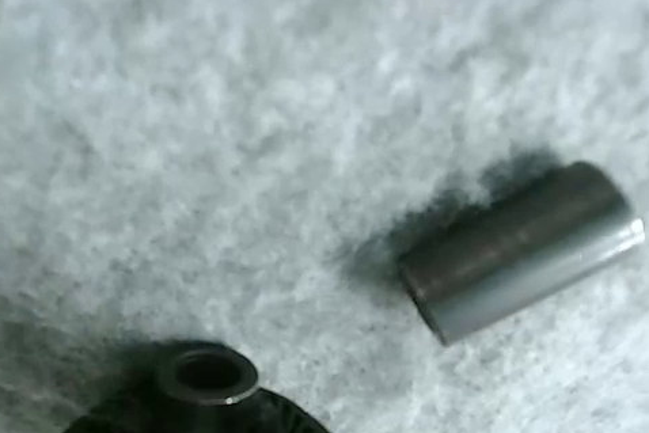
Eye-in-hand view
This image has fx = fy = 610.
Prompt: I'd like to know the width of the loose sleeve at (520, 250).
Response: 17 mm

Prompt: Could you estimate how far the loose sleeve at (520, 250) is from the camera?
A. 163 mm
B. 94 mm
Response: B.

